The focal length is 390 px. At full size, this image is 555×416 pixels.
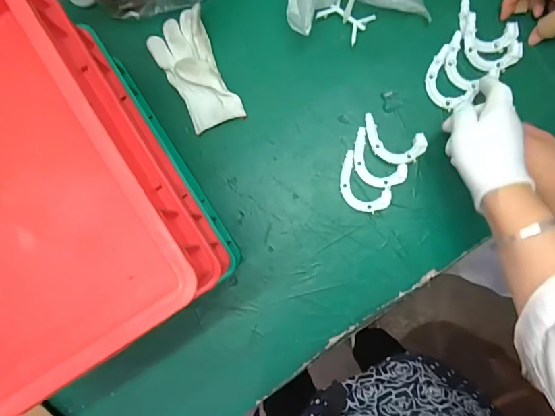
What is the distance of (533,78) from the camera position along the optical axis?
50.4 centimetres

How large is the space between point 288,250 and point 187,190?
15.3 cm

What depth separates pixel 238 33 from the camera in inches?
20.32

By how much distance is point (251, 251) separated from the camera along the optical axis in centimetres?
50.6

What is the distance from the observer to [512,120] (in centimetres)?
36.4

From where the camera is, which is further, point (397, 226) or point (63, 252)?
point (397, 226)

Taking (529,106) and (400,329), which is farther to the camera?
(400,329)

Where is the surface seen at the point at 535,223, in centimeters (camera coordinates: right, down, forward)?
(22.0, 1.3, 32.7)

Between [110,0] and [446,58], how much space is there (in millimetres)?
437

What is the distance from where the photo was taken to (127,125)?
1.199 ft

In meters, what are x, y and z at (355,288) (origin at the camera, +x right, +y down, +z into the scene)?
(0.100, 0.103, 0.497)

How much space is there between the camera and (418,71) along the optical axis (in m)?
0.50

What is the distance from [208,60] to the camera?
512 mm

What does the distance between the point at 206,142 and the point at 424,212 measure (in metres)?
0.30

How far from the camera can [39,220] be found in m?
0.37

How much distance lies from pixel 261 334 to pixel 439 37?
44.6 cm

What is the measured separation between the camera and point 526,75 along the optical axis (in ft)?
1.66

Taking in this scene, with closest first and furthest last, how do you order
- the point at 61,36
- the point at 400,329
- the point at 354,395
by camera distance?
1. the point at 61,36
2. the point at 354,395
3. the point at 400,329

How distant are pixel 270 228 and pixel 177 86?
225mm

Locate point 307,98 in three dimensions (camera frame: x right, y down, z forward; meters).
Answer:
(0.041, -0.146, 0.516)

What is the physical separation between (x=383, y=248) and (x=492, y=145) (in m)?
0.19

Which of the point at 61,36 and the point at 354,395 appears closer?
the point at 61,36

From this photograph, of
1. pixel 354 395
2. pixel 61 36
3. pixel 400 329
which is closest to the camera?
pixel 61 36
